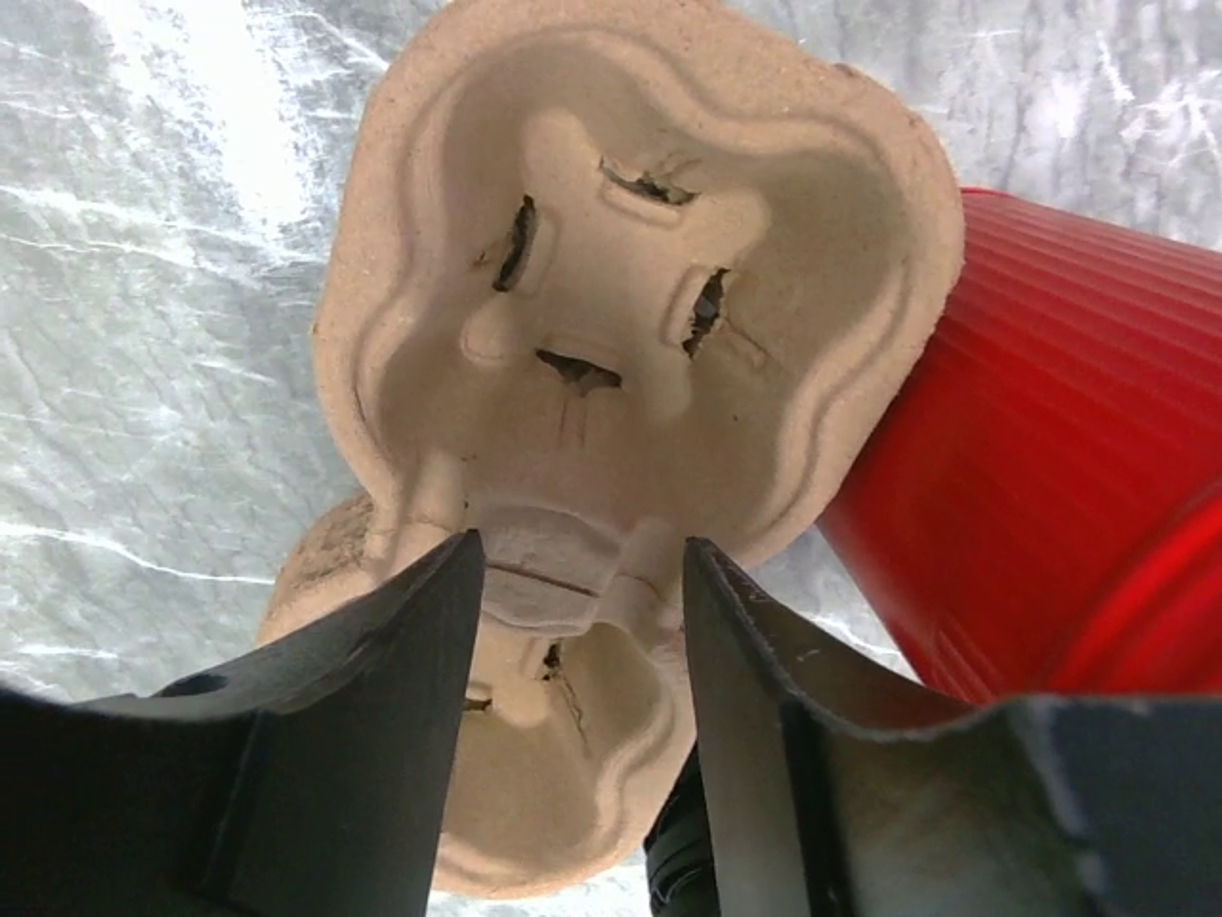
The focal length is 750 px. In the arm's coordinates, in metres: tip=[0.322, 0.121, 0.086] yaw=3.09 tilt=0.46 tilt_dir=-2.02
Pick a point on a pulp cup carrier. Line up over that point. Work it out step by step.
Pulp cup carrier: pixel (631, 287)
Going straight down, the gripper lands at: (574, 536)
Gap right in the picture ≈ 0.018 m
Gap up in the picture ≈ 0.043 m
Picture right, in the arm's axes = (cos(yaw), sin(yaw)) = (cos(3.09), sin(3.09)) = (-0.999, 0.052)
Picture up, in the arm's axes = (-sin(yaw), cos(yaw)) = (-0.052, -0.999)
Move = gap right · picture right + gap up · picture up = 0.018 · (-0.999, 0.052) + 0.043 · (-0.052, -0.999) = (-0.020, -0.042) m
Goal = tip + move = (0.322, 0.121) + (-0.020, -0.042) = (0.302, 0.079) m
Distance to move = √((-0.020)² + (-0.042)²) = 0.047 m
Lined up already (within 0.02 m)? 0.047 ≥ 0.02, so no
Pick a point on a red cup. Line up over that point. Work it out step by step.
Red cup: pixel (1070, 459)
Going straight down, the gripper lands at: (574, 536)
Gap right in the picture ≈ 0.068 m
Gap up in the picture ≈ 0.035 m
Picture right, in the arm's axes = (cos(yaw), sin(yaw)) = (cos(3.09), sin(3.09)) = (-0.999, 0.052)
Picture up, in the arm's axes = (-sin(yaw), cos(yaw)) = (-0.052, -0.999)
Move = gap right · picture right + gap up · picture up = 0.068 · (-0.999, 0.052) + 0.035 · (-0.052, -0.999) = (-0.070, -0.031) m
Goal = tip + move = (0.322, 0.121) + (-0.070, -0.031) = (0.252, 0.090) m
Distance to move = √((-0.070)² + (-0.031)²) = 0.077 m
Lined up already (within 0.02 m)? 0.077 ≥ 0.02, so no
